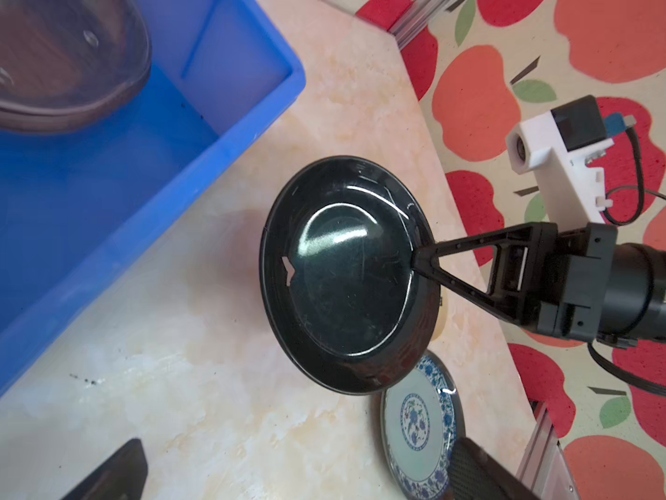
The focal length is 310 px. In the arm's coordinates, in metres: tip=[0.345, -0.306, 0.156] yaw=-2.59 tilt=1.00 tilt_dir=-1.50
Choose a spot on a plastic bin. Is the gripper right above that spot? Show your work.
Plastic bin: pixel (40, 212)
Where the gripper would land: (166, 430)
Offset right in the image ~ -0.089 m
Offset up in the image ~ 0.112 m
Image right, in the arm's axes = (cos(yaw), sin(yaw)) = (cos(-2.59), sin(-2.59)) = (-0.852, -0.524)
Image up, in the arm's axes = (-sin(yaw), cos(yaw)) = (0.524, -0.852)
Move = offset right * image right + offset up * image up = -0.089 * (-0.852, -0.524) + 0.112 * (0.524, -0.852) = (0.135, -0.049) m
Goal = tip + move = (0.345, -0.306) + (0.135, -0.049) = (0.480, -0.355) m
Length of the move = sqrt(0.135**2 + (-0.049)**2) = 0.144 m
Lined up (within 0.02 m)? 0.144 >= 0.02, so no
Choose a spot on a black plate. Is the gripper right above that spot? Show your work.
Black plate: pixel (354, 311)
Where the gripper would land: (166, 430)
Offset right in the image ~ 0.099 m
Offset up in the image ~ 0.072 m
Image right, in the arm's axes = (cos(yaw), sin(yaw)) = (cos(-2.59), sin(-2.59)) = (-0.852, -0.524)
Image up, in the arm's axes = (-sin(yaw), cos(yaw)) = (0.524, -0.852)
Move = offset right * image right + offset up * image up = 0.099 * (-0.852, -0.524) + 0.072 * (0.524, -0.852) = (-0.047, -0.113) m
Goal = tip + move = (0.345, -0.306) + (-0.047, -0.113) = (0.298, -0.419) m
Length of the move = sqrt((-0.047)**2 + (-0.113)**2) = 0.122 m
Lined up (within 0.02 m)? 0.122 >= 0.02, so no
